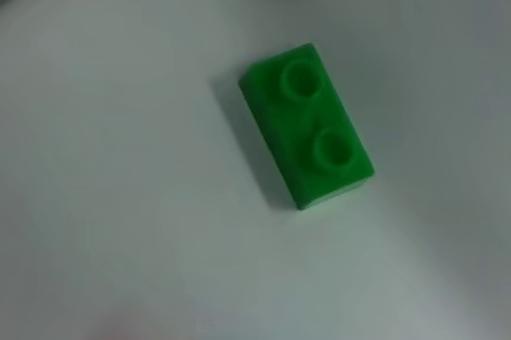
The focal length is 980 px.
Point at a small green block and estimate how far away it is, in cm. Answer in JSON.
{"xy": [288, 90], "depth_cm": 19.8}
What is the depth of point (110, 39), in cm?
20.7
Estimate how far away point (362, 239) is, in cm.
20.7
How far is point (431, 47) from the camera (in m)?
0.22
